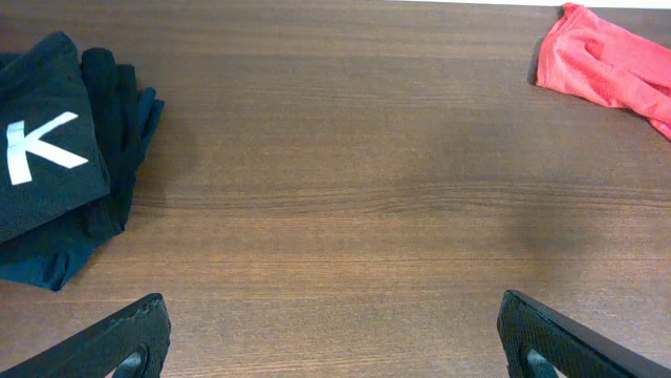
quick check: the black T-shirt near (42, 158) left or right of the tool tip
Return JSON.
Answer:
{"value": "left"}
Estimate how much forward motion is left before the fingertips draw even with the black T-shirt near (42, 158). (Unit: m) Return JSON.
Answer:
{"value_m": 0.23}
